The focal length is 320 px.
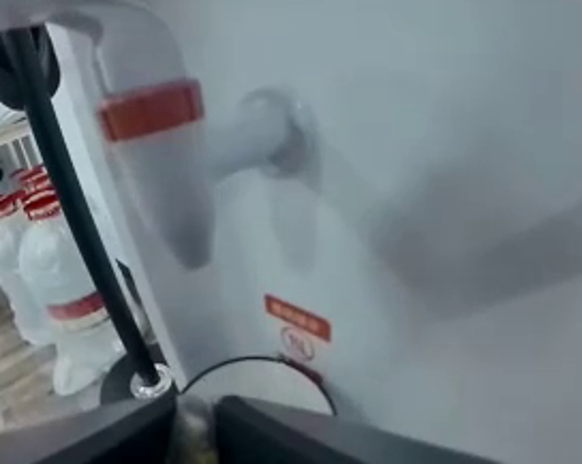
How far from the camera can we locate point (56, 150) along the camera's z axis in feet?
1.423

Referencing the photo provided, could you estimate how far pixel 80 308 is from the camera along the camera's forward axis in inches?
28.31

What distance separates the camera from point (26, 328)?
0.803 m

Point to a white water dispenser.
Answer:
(508,120)

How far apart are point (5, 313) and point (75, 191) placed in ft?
3.569

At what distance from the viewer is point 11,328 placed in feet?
3.060

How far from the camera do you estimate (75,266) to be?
698 millimetres

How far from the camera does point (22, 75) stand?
1.202ft

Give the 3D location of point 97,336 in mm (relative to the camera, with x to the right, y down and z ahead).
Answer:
(-531, 304, 772)

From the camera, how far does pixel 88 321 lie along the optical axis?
0.743 m

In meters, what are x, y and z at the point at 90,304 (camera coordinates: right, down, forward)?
(-0.527, 0.201, 0.741)

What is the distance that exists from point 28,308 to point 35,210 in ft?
1.197

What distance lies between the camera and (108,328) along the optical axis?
0.794 m
